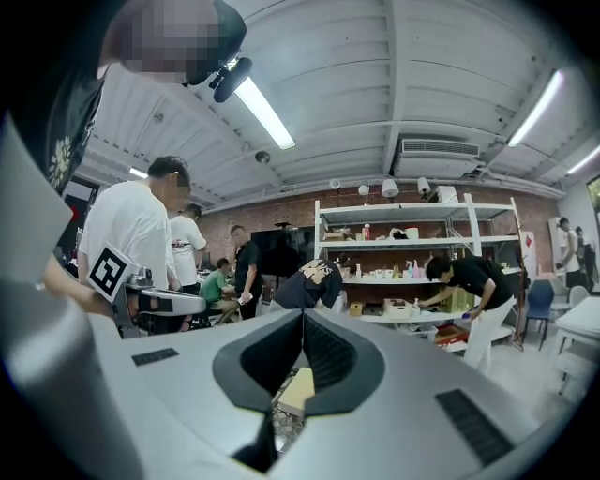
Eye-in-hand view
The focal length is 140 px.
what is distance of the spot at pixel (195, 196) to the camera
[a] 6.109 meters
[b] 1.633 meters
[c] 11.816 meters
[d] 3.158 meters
d
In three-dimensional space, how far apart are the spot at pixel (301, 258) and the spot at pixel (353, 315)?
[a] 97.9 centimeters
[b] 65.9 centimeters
a
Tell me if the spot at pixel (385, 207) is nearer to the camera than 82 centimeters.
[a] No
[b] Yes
a
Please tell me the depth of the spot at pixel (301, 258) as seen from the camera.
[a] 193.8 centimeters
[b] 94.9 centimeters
a
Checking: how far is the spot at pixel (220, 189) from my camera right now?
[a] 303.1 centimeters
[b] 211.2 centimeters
a
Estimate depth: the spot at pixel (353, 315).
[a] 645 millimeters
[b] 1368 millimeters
b
